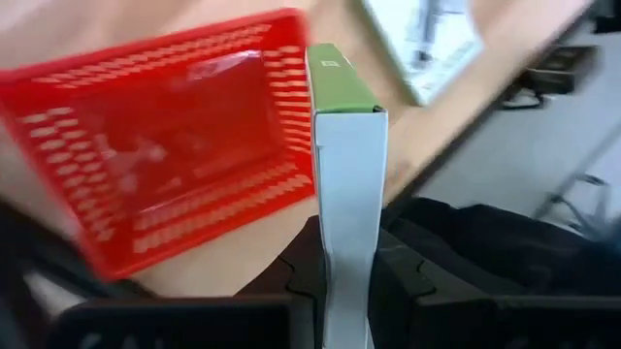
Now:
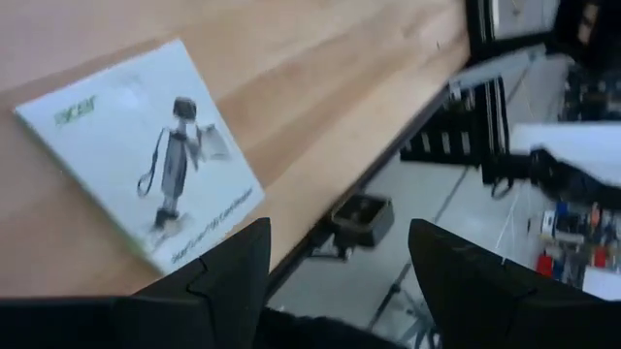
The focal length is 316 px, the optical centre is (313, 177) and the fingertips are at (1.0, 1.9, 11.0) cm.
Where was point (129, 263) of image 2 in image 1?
[398, 90]
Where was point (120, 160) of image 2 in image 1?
[399, 14]
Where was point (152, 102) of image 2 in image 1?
out of view
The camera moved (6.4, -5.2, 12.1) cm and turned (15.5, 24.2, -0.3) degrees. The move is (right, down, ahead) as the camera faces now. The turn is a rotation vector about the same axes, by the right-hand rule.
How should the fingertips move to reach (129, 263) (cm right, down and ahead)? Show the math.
Same point in image 1: (398, 90)
Lens distortion: small
With the camera's turn undone = (398, 90) rotated by (-15.5, -24.2, 0.3) degrees = (261, 180)
Parallax in x = 261 - 129 = 132 px
Pixels from centre = 261 - 313 = -52 px
Depth = (focal length * move right - pixels from centre * move ahead) / parallax = (316 * 6.4 - (-52) * 12.1) / 132 = (2022.4 - (-629.2)) / 132 = 2651.6 / 132 = 20.1 cm
Right of the camera = (x - centre x) * depth / focal length = (129 - 313) * 20.1 / 316 = -11.7 cm
Down from the camera = (y - centre y) * depth / focal length = (263 - 177) * 20.1 / 316 = 5.5 cm
From the fingertips = (right, down, depth) - fingertips = (-11.7, 5.5, 20.1) - (1.0, 1.9, 11.0) = (-12.7, 3.6, 9.1) cm
Between the fingers? no
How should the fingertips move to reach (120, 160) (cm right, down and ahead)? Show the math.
Same point in image 1: (399, 14)
Lens distortion: small
With the camera's turn undone = (399, 14) rotated by (-15.5, -24.2, 0.3) degrees = (261, 114)
Parallax in x = 261 - 120 = 141 px
Pixels from centre = 261 - 313 = -52 px
Depth = (focal length * move right - pixels from centre * move ahead) / parallax = (316 * 6.4 - (-52) * 12.1) / 141 = (2022.4 - (-629.2)) / 141 = 2651.6 / 141 = 18.8 cm
Right of the camera = (x - centre x) * depth / focal length = (120 - 313) * 18.8 / 316 = -11.5 cm
Down from the camera = (y - centre y) * depth / focal length = (160 - 177) * 18.8 / 316 = -1.0 cm
From the fingertips = (right, down, depth) - fingertips = (-11.5, -1.0, 18.8) - (1.0, 1.9, 11.0) = (-12.5, -2.9, 7.8) cm
Between the fingers? no
